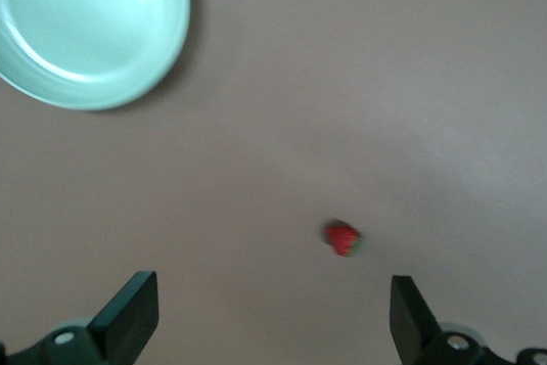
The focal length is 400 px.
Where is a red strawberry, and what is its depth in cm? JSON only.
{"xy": [345, 239], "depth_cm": 40.2}
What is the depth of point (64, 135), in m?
0.388
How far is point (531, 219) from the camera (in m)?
0.442
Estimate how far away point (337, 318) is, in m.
0.458
